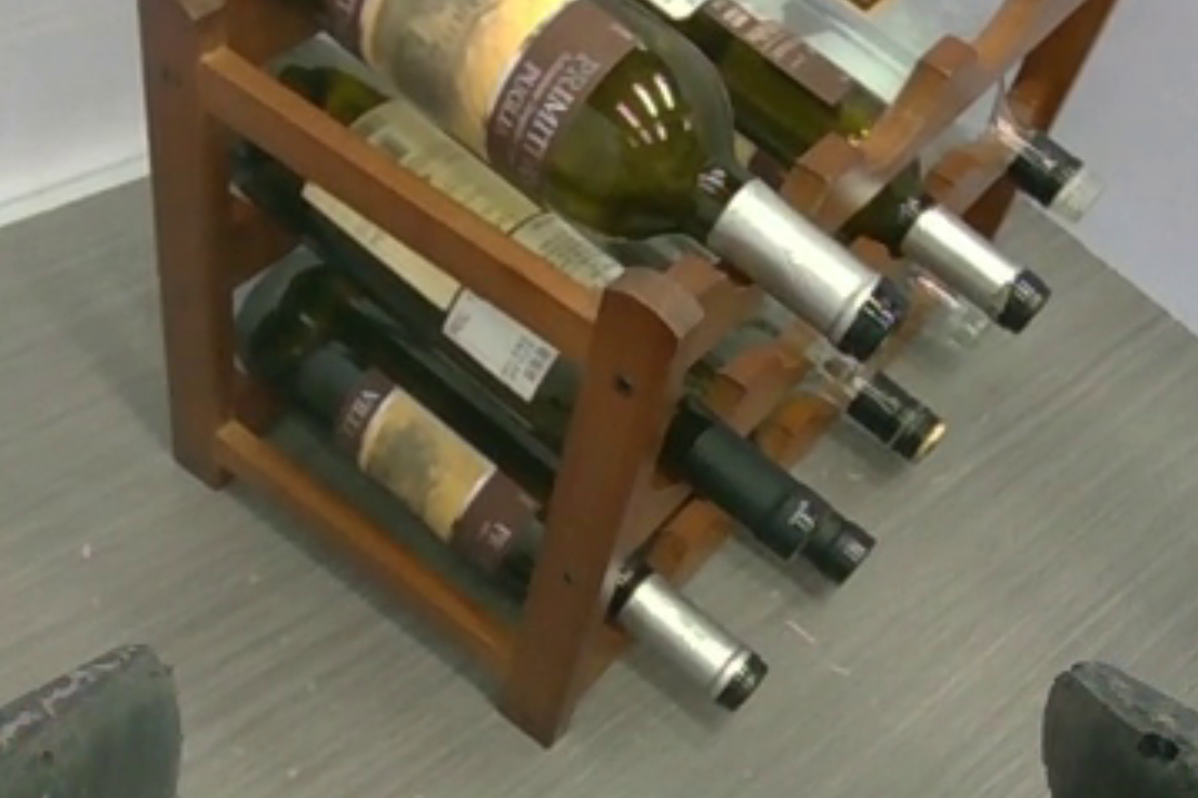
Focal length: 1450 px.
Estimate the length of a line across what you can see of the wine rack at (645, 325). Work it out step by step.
True span ≈ 29.3 cm
Edge pixels: (155, 207), (709, 553)
Apparent span = √((709 - 155)² + (553 - 207)²) = 653 px
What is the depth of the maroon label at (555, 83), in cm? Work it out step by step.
True span ≈ 6.2 cm
Edge pixels: (499, 167), (607, 7)
Apparent span = √((607 - 499)² + (167 - 7)²) = 193 px
Depth = focal length × true span / apparent span = 1450 × 6.2 / 193 = 46.6 cm
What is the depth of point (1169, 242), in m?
0.931
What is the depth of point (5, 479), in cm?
67.1
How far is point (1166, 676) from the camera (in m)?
0.734
